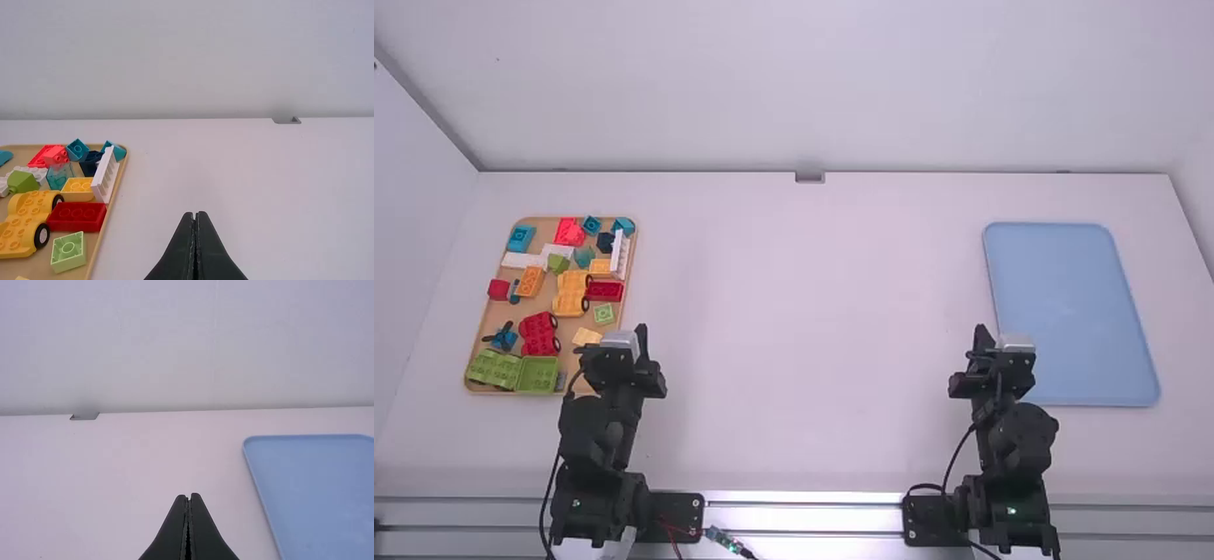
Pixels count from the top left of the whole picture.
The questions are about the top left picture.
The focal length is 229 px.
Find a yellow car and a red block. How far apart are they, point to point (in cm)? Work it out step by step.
Yellow car: pixel (24, 221), depth ≈ 28.2 cm
Red block: pixel (77, 217), depth ≈ 28.8 cm
Gap across the image ≈ 6.4 cm
Depth gap = 28.8 - 28.2 = 0.6 cm
Total distance = √(gap across the image² + depth gap²) = √(6.4² + 0.6²) = 6.4 cm
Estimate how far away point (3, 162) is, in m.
0.398
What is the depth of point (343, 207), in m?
0.333
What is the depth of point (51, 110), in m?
0.561
